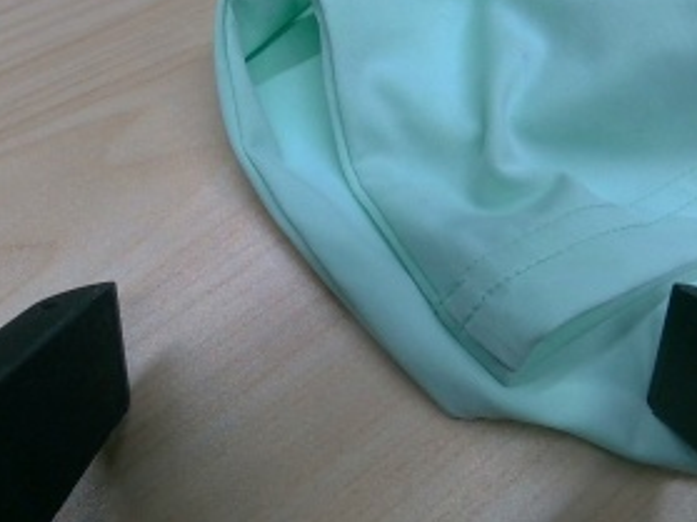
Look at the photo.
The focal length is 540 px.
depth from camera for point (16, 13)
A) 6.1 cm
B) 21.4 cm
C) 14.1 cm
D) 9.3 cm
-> C
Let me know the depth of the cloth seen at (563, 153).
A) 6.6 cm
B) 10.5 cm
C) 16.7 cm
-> B
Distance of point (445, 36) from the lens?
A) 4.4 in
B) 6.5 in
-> A
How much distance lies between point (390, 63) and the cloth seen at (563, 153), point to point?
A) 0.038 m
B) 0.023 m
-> A
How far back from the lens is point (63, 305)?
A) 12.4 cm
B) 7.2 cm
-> B
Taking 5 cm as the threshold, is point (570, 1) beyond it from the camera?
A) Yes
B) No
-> A
